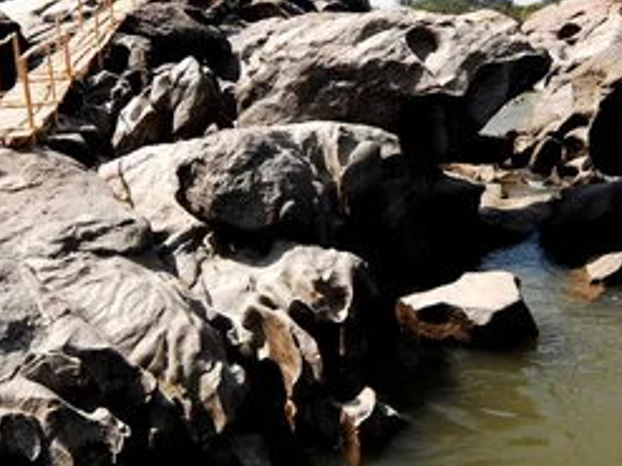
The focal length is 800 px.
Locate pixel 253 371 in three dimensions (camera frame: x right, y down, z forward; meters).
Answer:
(-0.71, 1.71, 10.46)

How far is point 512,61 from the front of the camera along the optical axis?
1927 cm

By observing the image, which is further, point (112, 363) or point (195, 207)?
point (195, 207)

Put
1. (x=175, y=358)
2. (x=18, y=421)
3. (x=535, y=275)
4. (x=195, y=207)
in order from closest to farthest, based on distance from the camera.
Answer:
(x=18, y=421) < (x=175, y=358) < (x=195, y=207) < (x=535, y=275)

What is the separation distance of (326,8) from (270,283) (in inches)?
1247

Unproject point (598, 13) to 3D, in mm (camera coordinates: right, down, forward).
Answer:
(21339, -16237, 56790)

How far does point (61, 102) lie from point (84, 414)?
11535 mm

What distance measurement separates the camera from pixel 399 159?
15.4 metres

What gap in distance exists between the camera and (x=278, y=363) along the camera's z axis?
35.8 ft

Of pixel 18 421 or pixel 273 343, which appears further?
pixel 273 343

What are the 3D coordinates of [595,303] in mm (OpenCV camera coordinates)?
(5311, 1296, 14824)

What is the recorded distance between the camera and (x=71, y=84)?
1922 cm

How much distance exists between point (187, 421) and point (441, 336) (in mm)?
5326

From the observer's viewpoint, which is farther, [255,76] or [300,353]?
[255,76]

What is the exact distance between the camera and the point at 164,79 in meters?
18.6

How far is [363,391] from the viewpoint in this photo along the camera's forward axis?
11.1 meters

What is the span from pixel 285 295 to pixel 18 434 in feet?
14.6

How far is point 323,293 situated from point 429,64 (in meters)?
8.98

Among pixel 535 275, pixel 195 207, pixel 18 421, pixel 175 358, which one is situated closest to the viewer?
pixel 18 421

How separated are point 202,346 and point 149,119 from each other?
9369 mm

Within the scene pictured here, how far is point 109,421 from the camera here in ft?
27.7

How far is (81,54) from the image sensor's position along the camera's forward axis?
21.4 m

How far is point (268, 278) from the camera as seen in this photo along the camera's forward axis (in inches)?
475
